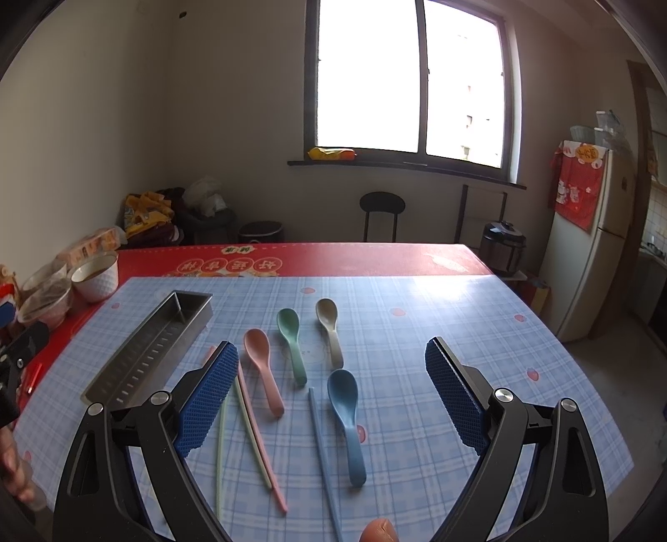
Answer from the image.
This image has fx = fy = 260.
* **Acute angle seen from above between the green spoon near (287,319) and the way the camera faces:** 19 deg
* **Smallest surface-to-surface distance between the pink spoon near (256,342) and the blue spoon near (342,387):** 5.6 centimetres
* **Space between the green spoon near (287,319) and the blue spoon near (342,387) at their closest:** 3.2 centimetres
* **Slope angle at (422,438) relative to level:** 0 deg
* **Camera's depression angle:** 27 deg
